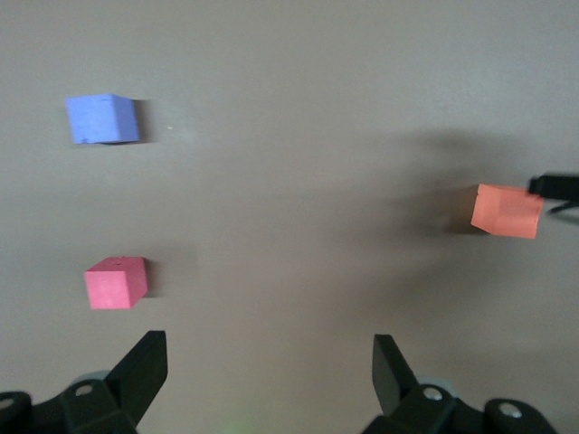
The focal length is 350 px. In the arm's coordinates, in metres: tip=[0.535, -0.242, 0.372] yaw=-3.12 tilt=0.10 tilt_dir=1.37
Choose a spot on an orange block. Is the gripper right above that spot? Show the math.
Orange block: at (507, 211)
Going straight down, the gripper lands at: (290, 216)
Offset right in the image: about 0.290 m
Offset up in the image: about 0.013 m
Image right, in the arm's axes = (cos(yaw), sin(yaw)) = (cos(-3.12), sin(-3.12)) = (-1.000, -0.022)
Image up, in the arm's axes = (-sin(yaw), cos(yaw)) = (0.022, -1.000)
Move = offset right * image right + offset up * image up = 0.290 * (-1.000, -0.022) + 0.013 * (0.022, -1.000) = (-0.290, -0.019) m
New position = tip + move = (0.535, -0.242) + (-0.290, -0.019) = (0.245, -0.261) m
Length of the move = sqrt((-0.290)^2 + (-0.019)^2) = 0.291 m
Lined up (within 0.02 m)? 0.291 >= 0.02, so no
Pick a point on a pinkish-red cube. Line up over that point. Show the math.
Pinkish-red cube: at (114, 283)
Going straight down, the gripper lands at: (290, 216)
Offset right in the image: about -0.255 m
Offset up in the image: about -0.083 m
Image right, in the arm's axes = (cos(yaw), sin(yaw)) = (cos(-3.12), sin(-3.12)) = (-1.000, -0.022)
Image up, in the arm's axes = (-sin(yaw), cos(yaw)) = (0.022, -1.000)
Move = offset right * image right + offset up * image up = -0.255 * (-1.000, -0.022) + (-0.083) * (0.022, -1.000) = (0.253, 0.089) m
New position = tip + move = (0.535, -0.242) + (0.253, 0.089) = (0.788, -0.153) m
Length of the move = sqrt(0.253^2 + 0.089^2) = 0.268 m
Lined up to begin with (within 0.02 m)? 0.268 >= 0.02, so no
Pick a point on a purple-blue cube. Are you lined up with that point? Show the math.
Purple-blue cube: at (102, 118)
Going straight down, the gripper lands at: (290, 216)
Offset right in the image: about -0.239 m
Offset up in the image: about 0.145 m
Image right, in the arm's axes = (cos(yaw), sin(yaw)) = (cos(-3.12), sin(-3.12)) = (-1.000, -0.022)
Image up, in the arm's axes = (-sin(yaw), cos(yaw)) = (0.022, -1.000)
Move = offset right * image right + offset up * image up = -0.239 * (-1.000, -0.022) + 0.145 * (0.022, -1.000) = (0.242, -0.140) m
New position = tip + move = (0.535, -0.242) + (0.242, -0.140) = (0.777, -0.382) m
Length of the move = sqrt(0.242^2 + (-0.140)^2) = 0.280 m
Lined up (within 0.02 m)? 0.280 >= 0.02, so no
